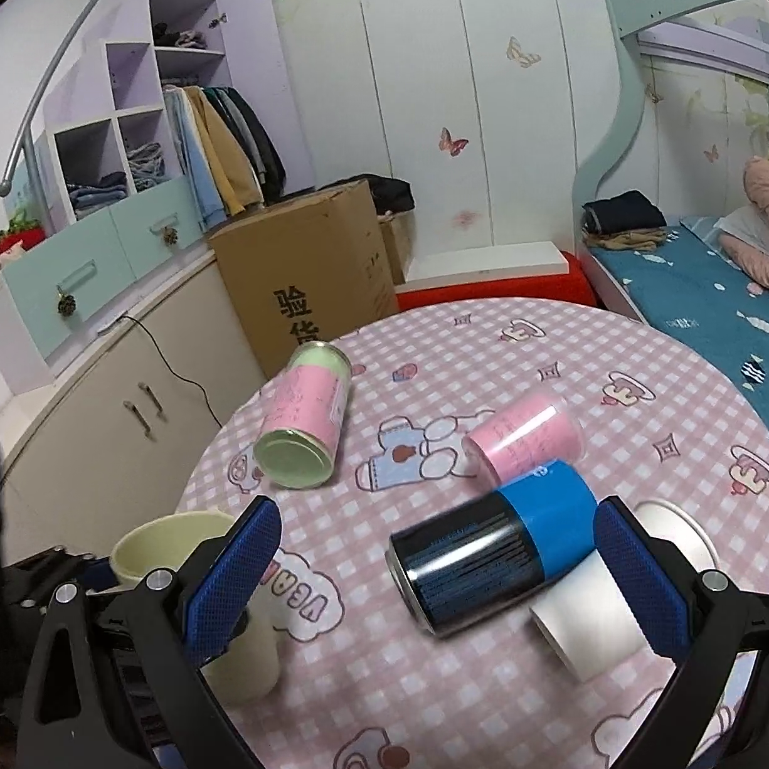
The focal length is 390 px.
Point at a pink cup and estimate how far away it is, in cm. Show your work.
Location: (534, 431)
Edge pixels: (483, 471), (571, 413)
Span in pixels = √((571 − 483)² + (471 − 413)²) = 105 px
Physical span ≈ 7.0 cm
Distance = focal length × physical span ÷ span in pixels = 390 × 7.0 ÷ 105 = 26.0 cm
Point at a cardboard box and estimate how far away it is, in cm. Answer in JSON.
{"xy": [398, 228], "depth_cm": 141.7}
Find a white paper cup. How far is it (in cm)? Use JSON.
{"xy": [583, 615], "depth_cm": 14.7}
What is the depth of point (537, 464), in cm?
24.1
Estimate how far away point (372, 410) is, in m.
0.382
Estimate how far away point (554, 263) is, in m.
1.378
